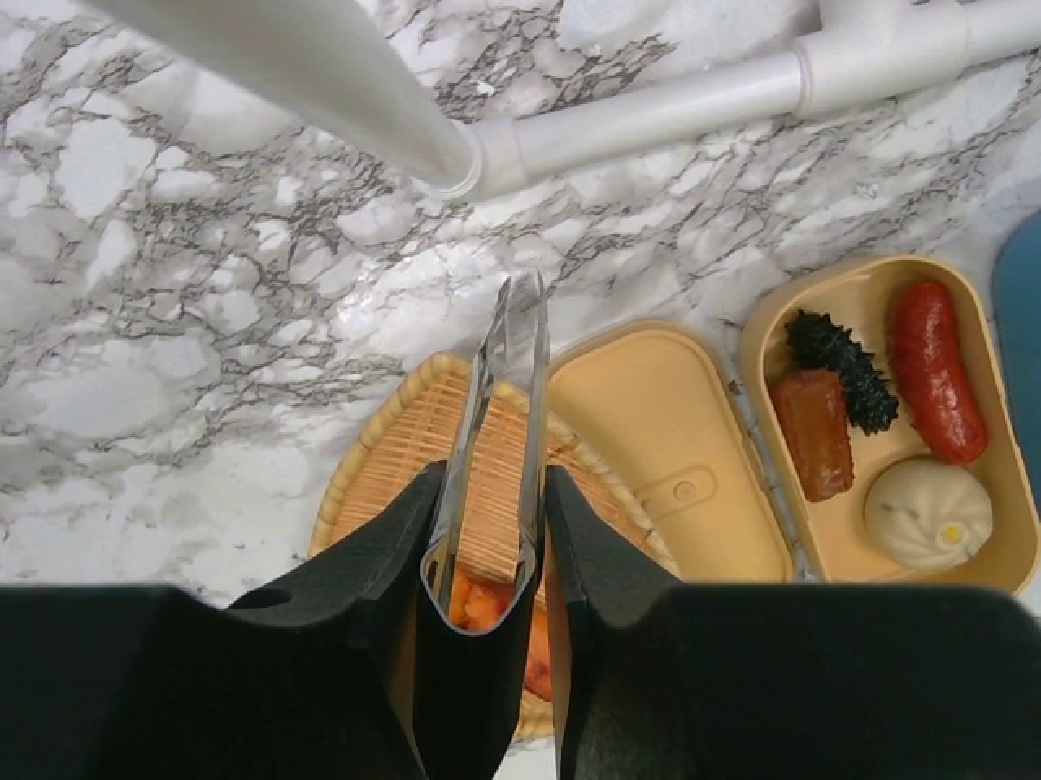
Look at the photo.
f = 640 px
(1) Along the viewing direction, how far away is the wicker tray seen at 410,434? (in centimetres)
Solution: Somewhere near 32.8 cm.
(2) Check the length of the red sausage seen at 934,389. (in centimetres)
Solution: About 9.1 cm, I think.
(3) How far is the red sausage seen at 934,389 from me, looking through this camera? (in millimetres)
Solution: That's 302 mm.
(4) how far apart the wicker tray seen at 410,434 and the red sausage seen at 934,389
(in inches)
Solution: Roughly 10.1 in.
